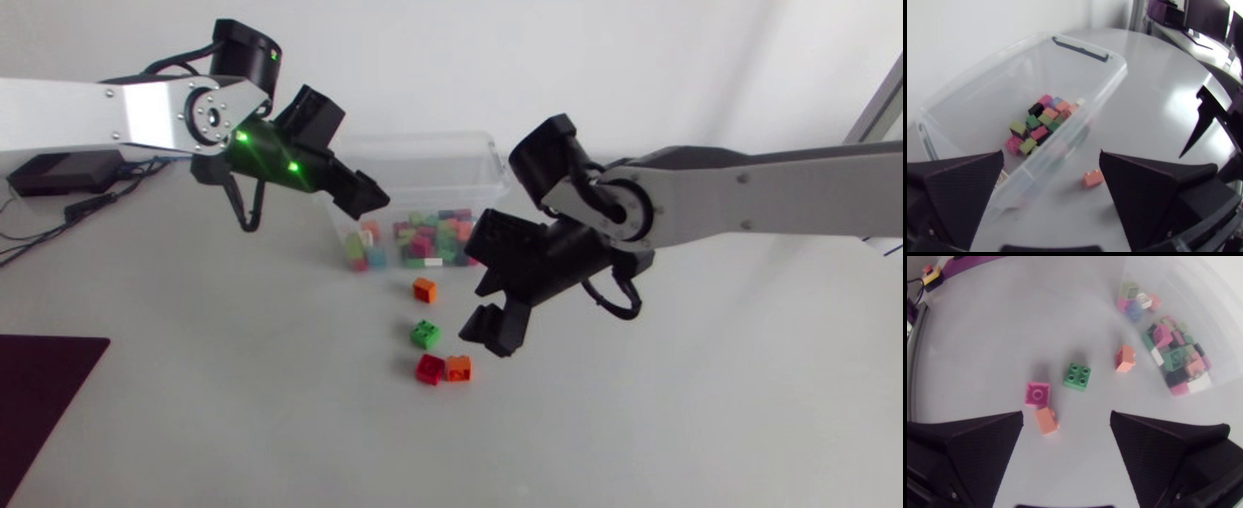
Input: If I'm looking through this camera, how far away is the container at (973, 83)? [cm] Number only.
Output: 19.9
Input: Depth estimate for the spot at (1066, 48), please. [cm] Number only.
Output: 26.9
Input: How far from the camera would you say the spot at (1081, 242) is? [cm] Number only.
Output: 22.0
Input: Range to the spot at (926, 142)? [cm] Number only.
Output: 12.5
